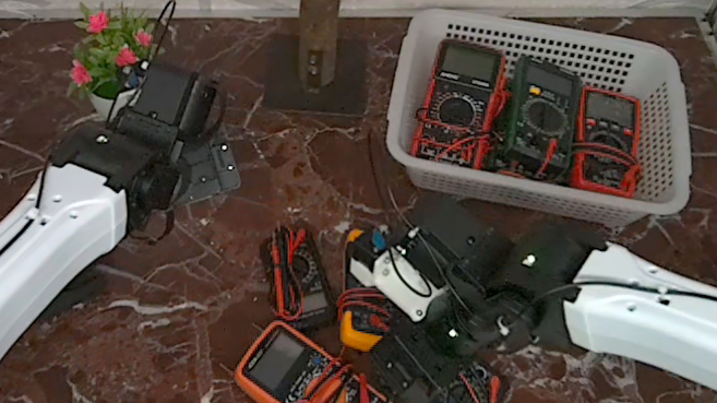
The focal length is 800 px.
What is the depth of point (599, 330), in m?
0.543
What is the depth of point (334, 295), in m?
0.918
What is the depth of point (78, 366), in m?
0.893
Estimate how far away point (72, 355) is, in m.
0.902
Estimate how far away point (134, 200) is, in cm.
59.8
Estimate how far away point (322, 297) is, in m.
0.914
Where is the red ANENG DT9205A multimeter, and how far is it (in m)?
(461, 118), 1.003 m
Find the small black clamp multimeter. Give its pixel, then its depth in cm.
(298, 286), 90.6 cm
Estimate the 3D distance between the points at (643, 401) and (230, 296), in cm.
46.9
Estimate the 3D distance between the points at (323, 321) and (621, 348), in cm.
41.4
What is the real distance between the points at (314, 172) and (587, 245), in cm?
51.6
